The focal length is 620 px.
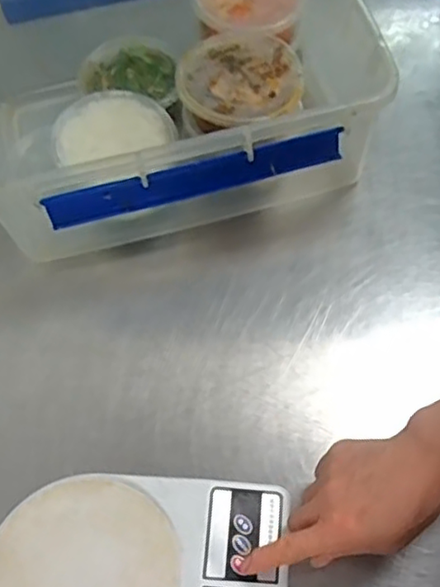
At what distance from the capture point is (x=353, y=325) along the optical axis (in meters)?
0.57

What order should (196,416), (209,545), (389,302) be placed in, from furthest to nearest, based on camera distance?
(389,302), (196,416), (209,545)

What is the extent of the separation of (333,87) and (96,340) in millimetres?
349

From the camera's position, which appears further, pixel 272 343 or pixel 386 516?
pixel 272 343

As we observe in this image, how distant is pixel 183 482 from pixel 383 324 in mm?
233

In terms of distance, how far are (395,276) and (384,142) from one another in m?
0.16

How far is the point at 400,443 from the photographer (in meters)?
0.40

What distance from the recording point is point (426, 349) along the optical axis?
0.54m

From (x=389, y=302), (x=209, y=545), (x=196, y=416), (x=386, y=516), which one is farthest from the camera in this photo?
(x=389, y=302)

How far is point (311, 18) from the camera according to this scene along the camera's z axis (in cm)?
67.9

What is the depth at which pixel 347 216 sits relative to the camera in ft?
2.08

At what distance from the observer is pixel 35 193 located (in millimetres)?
513

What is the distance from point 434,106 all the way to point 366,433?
1.263 feet

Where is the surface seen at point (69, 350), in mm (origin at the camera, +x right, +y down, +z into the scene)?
(-136, 55, 584)

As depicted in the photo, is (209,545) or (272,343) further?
(272,343)

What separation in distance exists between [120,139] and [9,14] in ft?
0.62

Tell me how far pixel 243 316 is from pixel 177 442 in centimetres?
13.9

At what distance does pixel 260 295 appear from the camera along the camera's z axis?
59.3 centimetres

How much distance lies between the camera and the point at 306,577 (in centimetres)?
44.0

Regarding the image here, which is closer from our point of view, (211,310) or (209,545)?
(209,545)

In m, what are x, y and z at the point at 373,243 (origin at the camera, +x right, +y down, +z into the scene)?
(0.152, -0.047, 0.616)

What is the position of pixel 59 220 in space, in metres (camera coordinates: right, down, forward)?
(-0.129, -0.056, 0.537)

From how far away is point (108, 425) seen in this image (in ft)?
1.68
